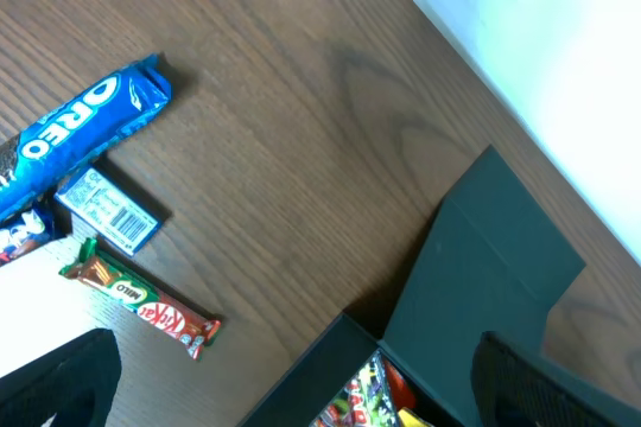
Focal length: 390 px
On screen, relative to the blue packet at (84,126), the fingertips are lower.
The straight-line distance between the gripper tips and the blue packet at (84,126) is 26.6 centimeters.
